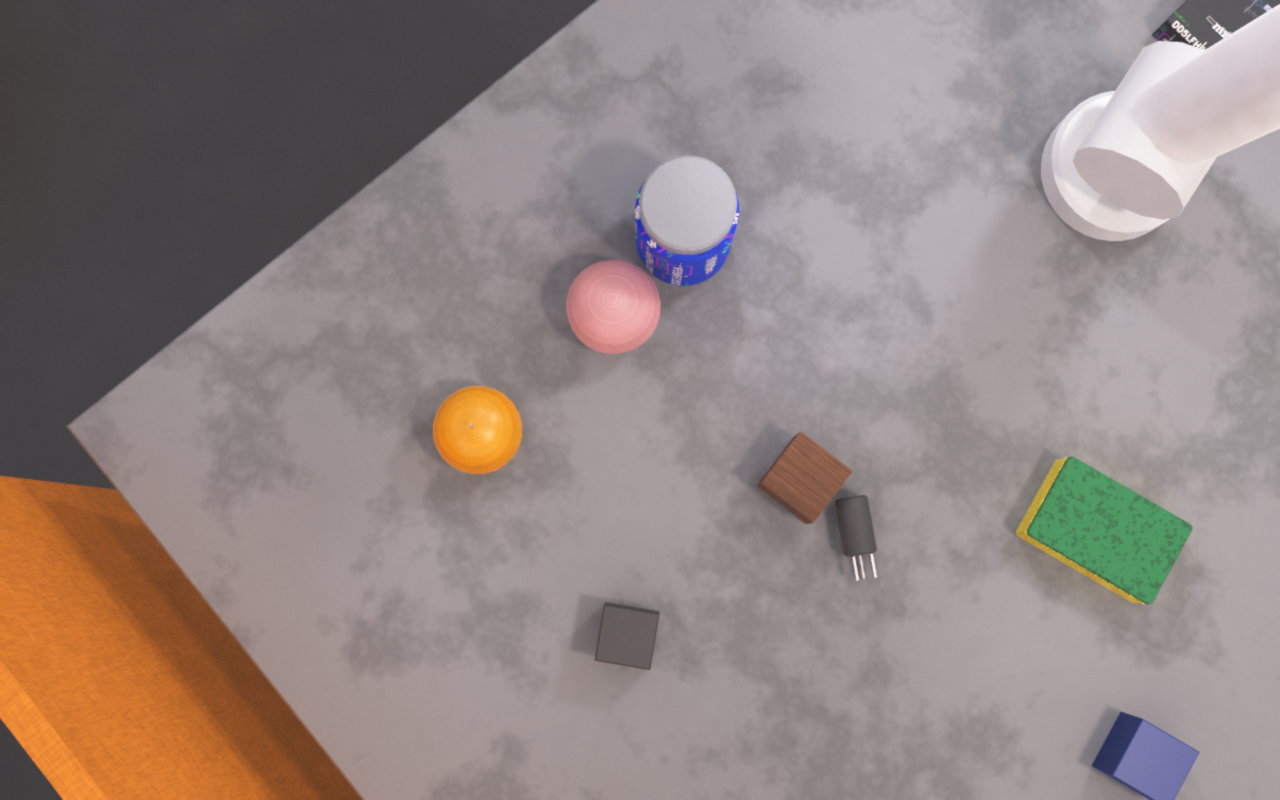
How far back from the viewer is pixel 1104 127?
89.0cm

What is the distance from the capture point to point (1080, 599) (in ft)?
3.193

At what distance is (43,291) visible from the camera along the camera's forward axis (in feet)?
5.539

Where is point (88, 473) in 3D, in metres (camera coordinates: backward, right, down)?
(-1.663, -0.674, 0.090)

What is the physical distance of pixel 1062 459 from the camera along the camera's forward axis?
0.965 metres

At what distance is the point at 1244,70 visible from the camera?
0.747 m

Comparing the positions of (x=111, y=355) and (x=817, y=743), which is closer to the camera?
(x=817, y=743)

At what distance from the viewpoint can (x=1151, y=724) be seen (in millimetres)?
921

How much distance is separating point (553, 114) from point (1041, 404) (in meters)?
0.418

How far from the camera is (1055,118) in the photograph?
101.3 centimetres

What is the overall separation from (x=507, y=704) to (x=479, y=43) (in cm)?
101.4

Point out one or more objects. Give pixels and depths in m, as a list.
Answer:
- jar [685,220]: 0.891 m
- plug [856,532]: 0.948 m

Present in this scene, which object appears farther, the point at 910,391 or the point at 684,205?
the point at 910,391

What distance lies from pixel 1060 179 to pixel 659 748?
0.496 meters

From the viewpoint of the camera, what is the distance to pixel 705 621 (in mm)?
972

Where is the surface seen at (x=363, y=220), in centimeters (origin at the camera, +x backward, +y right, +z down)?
(-100.6, -20.4, -13.3)

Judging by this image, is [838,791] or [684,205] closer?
[684,205]

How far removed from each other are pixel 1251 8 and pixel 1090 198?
0.189 metres
